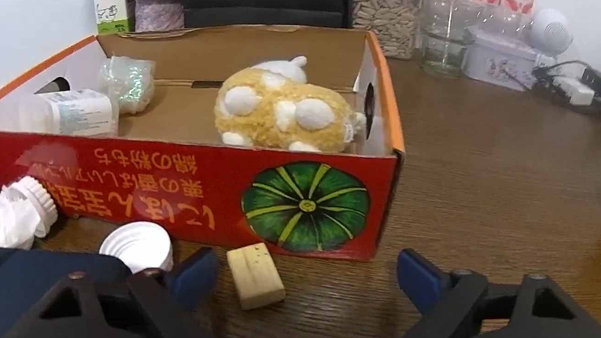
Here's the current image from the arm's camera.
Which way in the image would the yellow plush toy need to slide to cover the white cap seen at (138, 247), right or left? left
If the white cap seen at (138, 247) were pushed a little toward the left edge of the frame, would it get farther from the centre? yes
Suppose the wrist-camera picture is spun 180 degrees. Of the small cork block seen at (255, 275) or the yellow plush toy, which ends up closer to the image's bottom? the yellow plush toy
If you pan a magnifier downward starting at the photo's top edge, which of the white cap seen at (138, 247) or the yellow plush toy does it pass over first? the yellow plush toy
